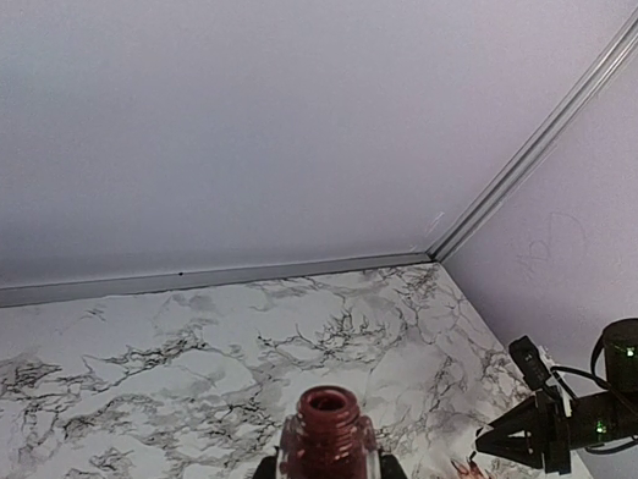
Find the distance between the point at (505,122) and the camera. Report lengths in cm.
58.0 cm from the camera.

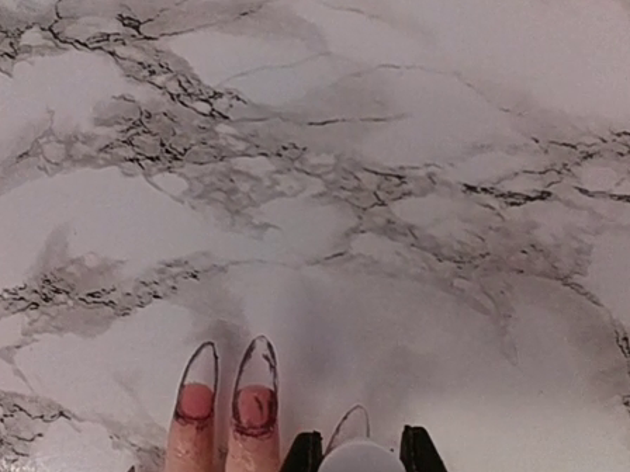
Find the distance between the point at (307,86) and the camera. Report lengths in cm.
16.1 cm from the camera.

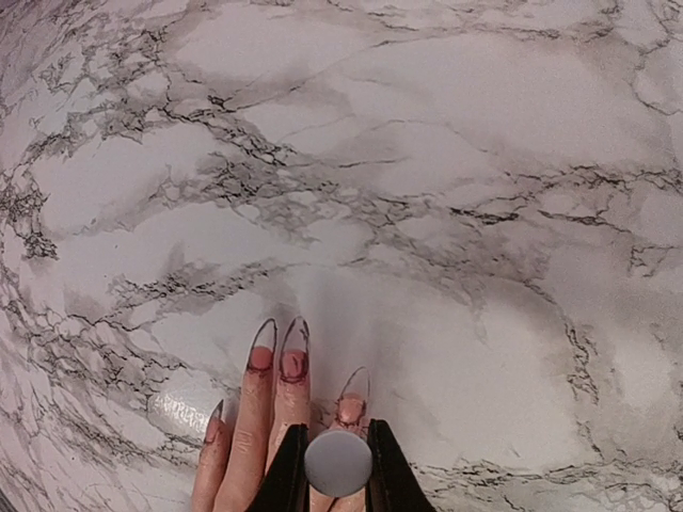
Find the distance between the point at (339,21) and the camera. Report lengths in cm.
17.5 cm from the camera.

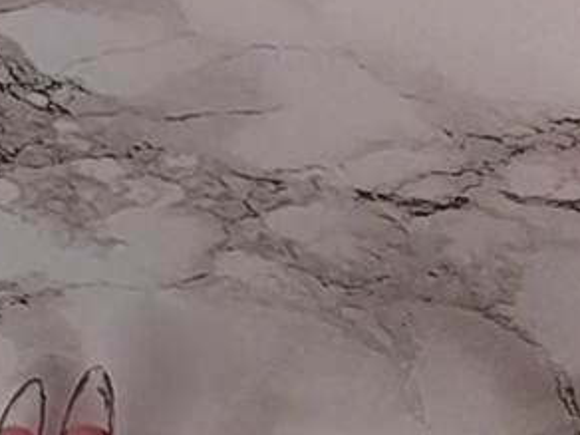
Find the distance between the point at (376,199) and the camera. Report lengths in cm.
18.0 cm from the camera.

